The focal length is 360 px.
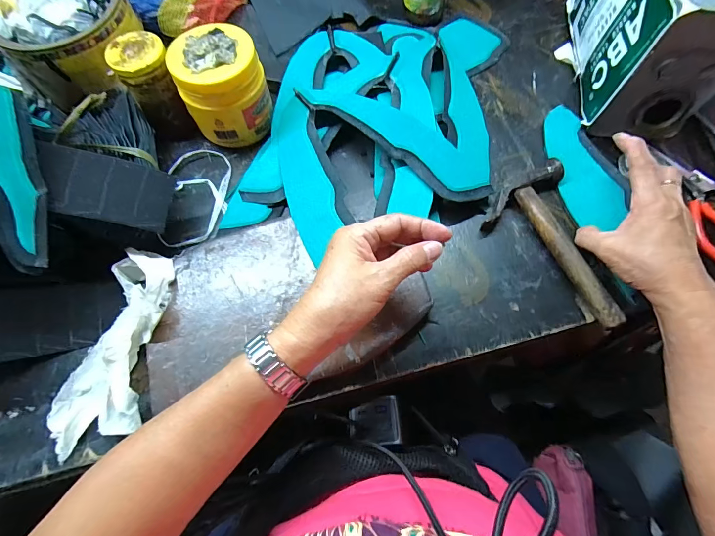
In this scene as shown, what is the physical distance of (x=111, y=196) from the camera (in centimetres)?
33.9

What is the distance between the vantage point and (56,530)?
0.216 meters

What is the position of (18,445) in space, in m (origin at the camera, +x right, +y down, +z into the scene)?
(-0.313, 0.164, 0.336)

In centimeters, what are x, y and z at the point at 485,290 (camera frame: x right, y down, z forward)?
(13.5, 2.4, 38.1)

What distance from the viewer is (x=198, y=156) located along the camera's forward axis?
452 mm

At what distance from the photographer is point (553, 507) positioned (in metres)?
0.161

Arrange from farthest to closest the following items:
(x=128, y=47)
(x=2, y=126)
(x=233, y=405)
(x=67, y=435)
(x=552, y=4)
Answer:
(x=552, y=4), (x=128, y=47), (x=67, y=435), (x=2, y=126), (x=233, y=405)

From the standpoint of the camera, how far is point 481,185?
406 mm

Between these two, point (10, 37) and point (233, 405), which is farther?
point (10, 37)

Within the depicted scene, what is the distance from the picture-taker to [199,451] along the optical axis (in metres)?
0.234

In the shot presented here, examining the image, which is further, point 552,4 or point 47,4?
point 552,4

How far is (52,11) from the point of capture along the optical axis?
0.397 meters

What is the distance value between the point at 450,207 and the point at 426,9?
11.95 inches

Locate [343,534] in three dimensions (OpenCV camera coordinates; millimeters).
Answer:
(-9, 169, 230)

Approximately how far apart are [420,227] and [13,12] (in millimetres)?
498

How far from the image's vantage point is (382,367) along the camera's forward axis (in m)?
0.355

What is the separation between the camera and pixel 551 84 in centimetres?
48.5

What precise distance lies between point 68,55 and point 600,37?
596mm

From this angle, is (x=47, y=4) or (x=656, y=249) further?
(x=47, y=4)

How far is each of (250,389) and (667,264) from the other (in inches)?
13.79

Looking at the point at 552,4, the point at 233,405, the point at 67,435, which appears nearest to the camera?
the point at 233,405

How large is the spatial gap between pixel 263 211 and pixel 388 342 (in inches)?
8.00

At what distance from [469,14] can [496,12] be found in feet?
0.135
